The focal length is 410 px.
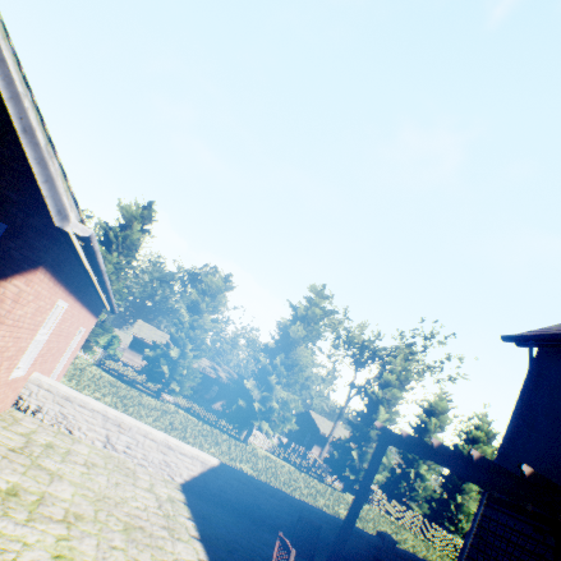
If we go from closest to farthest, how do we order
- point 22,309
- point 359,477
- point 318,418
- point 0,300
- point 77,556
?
1. point 77,556
2. point 0,300
3. point 22,309
4. point 359,477
5. point 318,418

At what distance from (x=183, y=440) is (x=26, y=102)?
13083 mm

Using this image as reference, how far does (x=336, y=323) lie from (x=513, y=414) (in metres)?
41.4

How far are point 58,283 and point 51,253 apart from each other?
4.22 feet

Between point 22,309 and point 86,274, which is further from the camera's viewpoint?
point 86,274

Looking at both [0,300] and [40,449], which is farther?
[40,449]

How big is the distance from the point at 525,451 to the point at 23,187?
417 inches

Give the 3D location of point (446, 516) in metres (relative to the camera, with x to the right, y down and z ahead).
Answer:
(14.72, 21.19, 35.30)

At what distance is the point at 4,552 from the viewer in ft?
11.2

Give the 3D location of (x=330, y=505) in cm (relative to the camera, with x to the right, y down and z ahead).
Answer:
(243, 1117, 1925)

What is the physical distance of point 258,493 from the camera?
949cm

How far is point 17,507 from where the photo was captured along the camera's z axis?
14.1ft

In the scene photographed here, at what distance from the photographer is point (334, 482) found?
35157mm

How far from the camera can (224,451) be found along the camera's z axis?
18.5 meters

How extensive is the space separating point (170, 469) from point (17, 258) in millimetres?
6061

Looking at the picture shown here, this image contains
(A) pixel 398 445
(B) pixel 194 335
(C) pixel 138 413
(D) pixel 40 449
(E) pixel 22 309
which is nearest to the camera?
(E) pixel 22 309

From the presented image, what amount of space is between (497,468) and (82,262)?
7212 millimetres

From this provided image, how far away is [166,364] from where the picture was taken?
1081 inches

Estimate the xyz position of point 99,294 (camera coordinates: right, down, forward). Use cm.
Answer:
(-490, 43, 1071)

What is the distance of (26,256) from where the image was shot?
16.8 ft

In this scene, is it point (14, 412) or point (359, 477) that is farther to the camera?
point (359, 477)

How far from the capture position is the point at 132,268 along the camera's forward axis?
29.0 metres

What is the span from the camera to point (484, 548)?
827 cm
